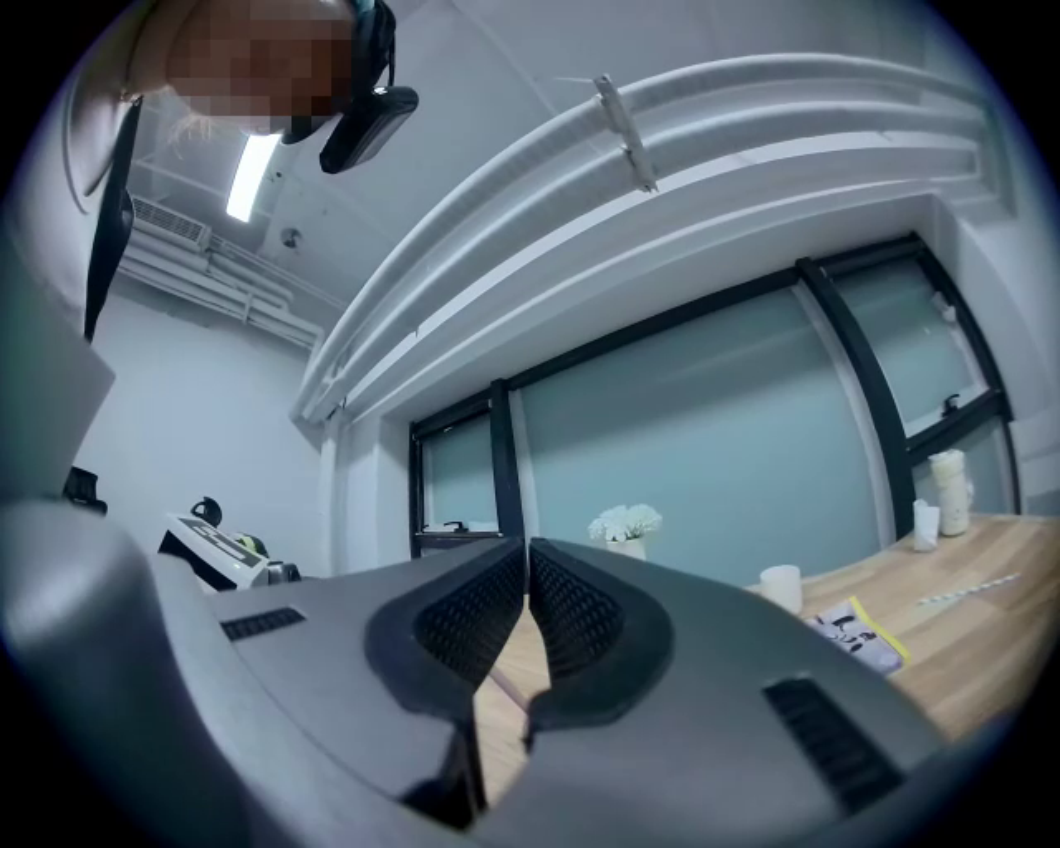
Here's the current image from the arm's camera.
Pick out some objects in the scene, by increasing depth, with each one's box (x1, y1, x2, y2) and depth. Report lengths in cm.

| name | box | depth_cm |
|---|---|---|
| white flower bouquet | [588, 504, 662, 542] | 40.3 |
| white flower pot | [606, 538, 646, 561] | 40.7 |

